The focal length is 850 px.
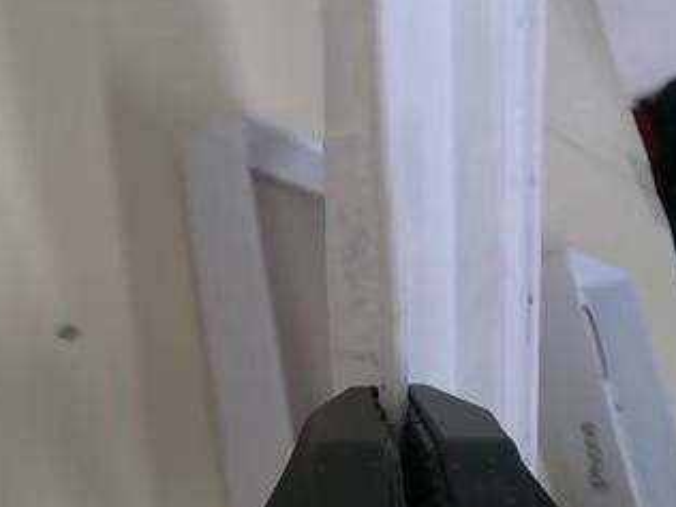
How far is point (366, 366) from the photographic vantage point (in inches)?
3.78

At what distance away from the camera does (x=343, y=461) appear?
0.074 m

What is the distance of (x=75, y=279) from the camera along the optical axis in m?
0.179

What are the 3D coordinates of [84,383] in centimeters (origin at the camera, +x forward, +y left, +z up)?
(17.1, 5.2, -2.7)

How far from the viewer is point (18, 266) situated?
16.8 centimetres

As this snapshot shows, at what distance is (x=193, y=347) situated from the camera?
0.202 m

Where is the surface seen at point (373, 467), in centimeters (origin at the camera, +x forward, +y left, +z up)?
(7.3, -0.3, -1.9)

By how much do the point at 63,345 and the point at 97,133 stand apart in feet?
0.181

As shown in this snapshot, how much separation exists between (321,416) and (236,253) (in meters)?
0.129

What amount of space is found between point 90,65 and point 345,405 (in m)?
0.147

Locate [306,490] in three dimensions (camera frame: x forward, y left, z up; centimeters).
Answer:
(7.2, 0.3, -2.1)

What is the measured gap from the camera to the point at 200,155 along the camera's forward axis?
221 mm

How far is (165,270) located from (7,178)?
4.3 centimetres

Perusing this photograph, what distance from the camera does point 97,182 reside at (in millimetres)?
194

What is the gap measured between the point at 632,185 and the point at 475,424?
28.94 inches

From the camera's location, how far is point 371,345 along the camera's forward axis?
0.316 feet

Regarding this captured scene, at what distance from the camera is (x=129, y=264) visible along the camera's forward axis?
19.3 centimetres
